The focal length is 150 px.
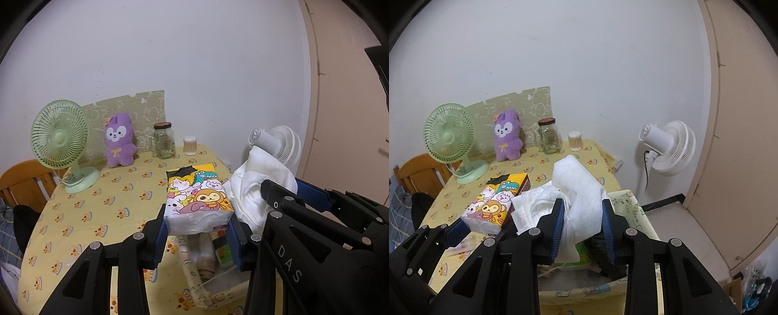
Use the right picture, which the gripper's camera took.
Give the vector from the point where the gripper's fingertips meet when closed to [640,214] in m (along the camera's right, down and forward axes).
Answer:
(0.087, 0.036, 0.078)

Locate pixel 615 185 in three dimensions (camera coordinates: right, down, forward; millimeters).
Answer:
(95, 56, 417)

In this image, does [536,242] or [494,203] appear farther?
[494,203]

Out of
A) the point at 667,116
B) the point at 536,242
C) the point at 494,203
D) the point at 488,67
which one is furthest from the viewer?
the point at 667,116

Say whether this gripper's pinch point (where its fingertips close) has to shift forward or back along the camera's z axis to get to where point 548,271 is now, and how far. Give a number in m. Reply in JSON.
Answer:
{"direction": "forward", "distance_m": 0.068}

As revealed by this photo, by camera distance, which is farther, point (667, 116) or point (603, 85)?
point (667, 116)

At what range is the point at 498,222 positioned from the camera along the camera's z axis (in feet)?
0.322

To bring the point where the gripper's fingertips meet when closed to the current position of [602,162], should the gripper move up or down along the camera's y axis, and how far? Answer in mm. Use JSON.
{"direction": "up", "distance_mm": 49}

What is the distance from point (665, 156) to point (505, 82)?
804 mm

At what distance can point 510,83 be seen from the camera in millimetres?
539

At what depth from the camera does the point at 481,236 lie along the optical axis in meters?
0.275

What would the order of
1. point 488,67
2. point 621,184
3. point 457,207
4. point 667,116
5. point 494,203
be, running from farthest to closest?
point 621,184, point 667,116, point 488,67, point 457,207, point 494,203

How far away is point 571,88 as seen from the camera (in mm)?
605

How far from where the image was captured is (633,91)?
0.652 metres

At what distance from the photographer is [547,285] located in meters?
0.187

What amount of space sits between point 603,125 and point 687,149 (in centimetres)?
41.6

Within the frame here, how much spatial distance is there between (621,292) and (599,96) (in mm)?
706

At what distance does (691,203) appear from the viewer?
1054mm

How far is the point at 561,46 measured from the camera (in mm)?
496

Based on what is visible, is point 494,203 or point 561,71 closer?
point 494,203

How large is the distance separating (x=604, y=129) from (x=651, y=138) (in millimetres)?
241

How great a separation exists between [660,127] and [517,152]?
2.544 ft

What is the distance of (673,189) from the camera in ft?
3.560

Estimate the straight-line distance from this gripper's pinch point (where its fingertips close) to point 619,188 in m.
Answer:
0.297

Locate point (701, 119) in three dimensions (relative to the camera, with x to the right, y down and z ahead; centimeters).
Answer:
(85.2, -33.8, 78.7)

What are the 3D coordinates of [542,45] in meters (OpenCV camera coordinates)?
(-0.173, -0.527, 0.478)

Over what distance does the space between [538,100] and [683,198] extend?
139.6cm
